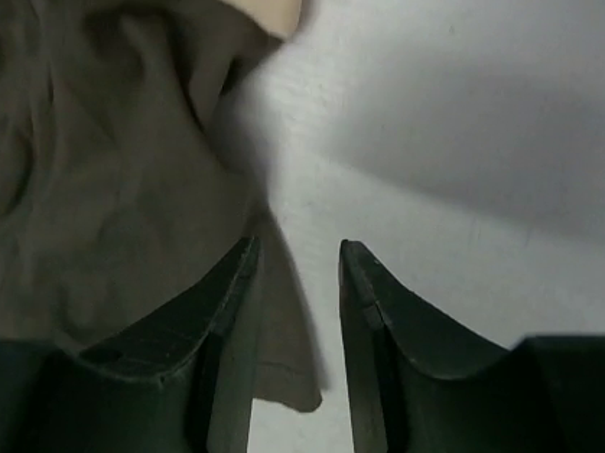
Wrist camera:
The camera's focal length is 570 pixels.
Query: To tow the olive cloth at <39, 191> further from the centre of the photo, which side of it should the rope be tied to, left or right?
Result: left
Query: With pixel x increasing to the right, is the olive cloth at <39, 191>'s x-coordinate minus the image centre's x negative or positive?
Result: negative
